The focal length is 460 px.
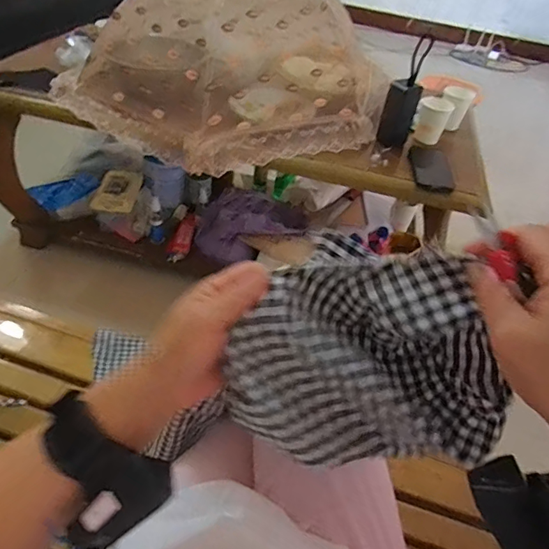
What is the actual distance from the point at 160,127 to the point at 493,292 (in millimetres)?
817

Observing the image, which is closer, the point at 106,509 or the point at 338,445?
the point at 106,509

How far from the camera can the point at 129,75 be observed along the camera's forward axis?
94.8cm

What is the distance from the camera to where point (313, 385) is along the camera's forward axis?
0.328 metres

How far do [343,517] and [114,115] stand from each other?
89.1 cm

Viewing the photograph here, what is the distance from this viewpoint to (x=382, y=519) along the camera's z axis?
43.1cm

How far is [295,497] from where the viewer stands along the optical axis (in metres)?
0.430

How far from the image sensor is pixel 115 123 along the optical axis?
97.2cm

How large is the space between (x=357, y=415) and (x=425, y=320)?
9.6 cm

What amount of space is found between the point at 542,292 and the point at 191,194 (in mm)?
1197

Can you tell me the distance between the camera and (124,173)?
129.5 cm

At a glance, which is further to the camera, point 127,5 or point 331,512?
point 127,5

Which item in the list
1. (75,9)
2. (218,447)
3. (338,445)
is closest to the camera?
(338,445)

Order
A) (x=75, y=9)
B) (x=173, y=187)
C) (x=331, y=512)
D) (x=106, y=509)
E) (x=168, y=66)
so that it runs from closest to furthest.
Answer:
(x=106, y=509) < (x=331, y=512) < (x=168, y=66) < (x=173, y=187) < (x=75, y=9)

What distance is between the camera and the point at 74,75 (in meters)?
1.023

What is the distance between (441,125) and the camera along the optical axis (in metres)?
1.015

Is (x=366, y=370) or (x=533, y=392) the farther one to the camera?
(x=366, y=370)

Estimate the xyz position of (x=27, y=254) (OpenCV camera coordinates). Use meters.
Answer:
(-0.713, -0.058, 1.323)

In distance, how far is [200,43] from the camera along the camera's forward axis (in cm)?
86.7

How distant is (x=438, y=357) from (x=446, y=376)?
0.015 meters

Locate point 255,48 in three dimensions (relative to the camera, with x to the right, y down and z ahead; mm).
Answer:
(-44, -517, 1046)

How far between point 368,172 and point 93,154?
91.1cm

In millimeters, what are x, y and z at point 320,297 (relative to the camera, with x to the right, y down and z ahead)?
(33, 17, 334)
